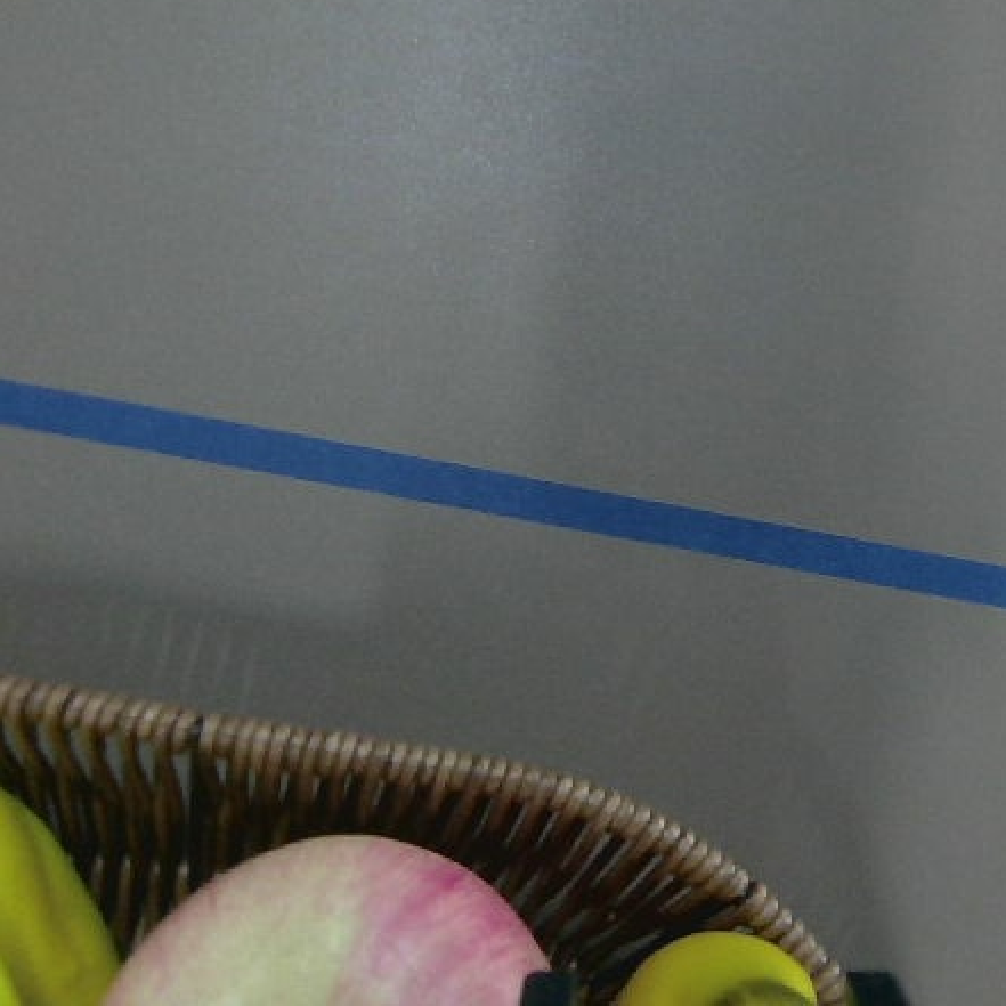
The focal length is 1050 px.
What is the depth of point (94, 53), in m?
0.254
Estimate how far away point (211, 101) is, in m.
0.256
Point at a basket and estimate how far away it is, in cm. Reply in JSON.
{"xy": [158, 794], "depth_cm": 20.4}
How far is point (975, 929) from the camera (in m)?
0.249
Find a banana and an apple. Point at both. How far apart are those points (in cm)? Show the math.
Banana: pixel (712, 966), depth ≈ 17.6 cm
Apple: pixel (336, 920), depth ≈ 16.4 cm
Difference across the image ≈ 6.1 cm
Depth difference = 17.6 − 16.4 = 1.2 cm
Distance = √(difference across the image² + depth difference²) = √(6.1² + 1.2²) = 6.2 cm
